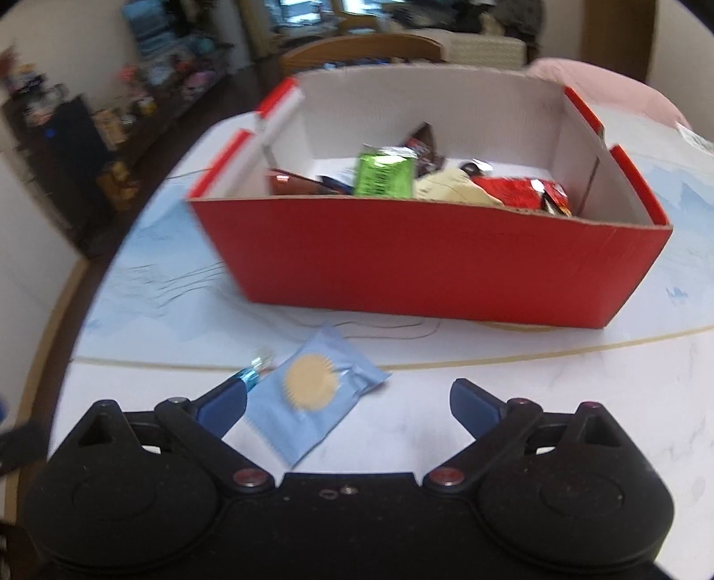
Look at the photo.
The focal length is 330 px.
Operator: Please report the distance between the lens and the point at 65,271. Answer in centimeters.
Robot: Roughly 142 centimeters from the viewpoint.
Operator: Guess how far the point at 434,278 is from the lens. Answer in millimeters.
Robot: Its depth is about 183 millimeters.
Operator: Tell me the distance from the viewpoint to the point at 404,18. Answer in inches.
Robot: 68 inches.
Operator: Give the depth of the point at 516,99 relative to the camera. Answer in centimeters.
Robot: Close to 25 centimeters.
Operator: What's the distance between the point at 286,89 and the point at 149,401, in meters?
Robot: My estimate is 0.30 meters.
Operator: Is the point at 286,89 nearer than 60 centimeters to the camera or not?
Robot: yes
